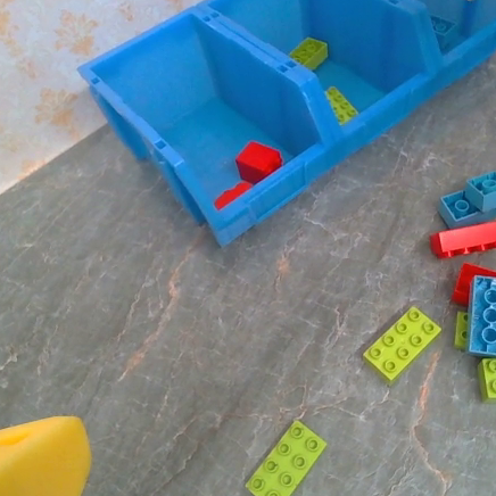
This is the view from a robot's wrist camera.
If I put my fingers on the right side of the green brick at (279, 476), from the camera's view, are they between the green brick at (279, 476) and the light blue brick at (492, 294)?
Answer:
yes
Which side edge of the image does the green brick at (279, 476) fail to be nearer to than the light blue brick at (492, 294), right or left?
Answer:
right
Sweeping a ruler's edge top-to-bottom across the picture, which object does it meet first, the light blue brick at (492, 294) or the green brick at (279, 476)?
Answer:
the light blue brick
